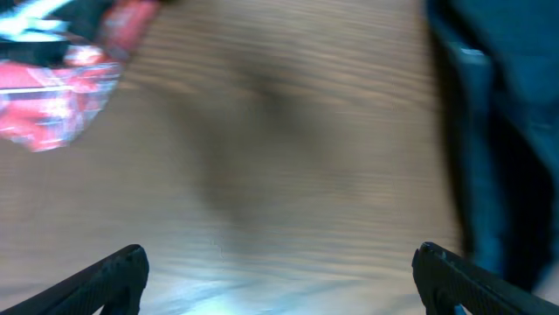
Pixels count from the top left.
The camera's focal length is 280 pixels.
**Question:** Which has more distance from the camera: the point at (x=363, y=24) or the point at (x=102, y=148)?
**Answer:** point at (x=363, y=24)

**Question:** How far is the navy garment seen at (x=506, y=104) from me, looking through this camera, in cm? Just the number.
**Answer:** 33.4

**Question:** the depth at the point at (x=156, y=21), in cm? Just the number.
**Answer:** 30.8

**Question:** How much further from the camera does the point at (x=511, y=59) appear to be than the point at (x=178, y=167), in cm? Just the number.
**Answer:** 7.4

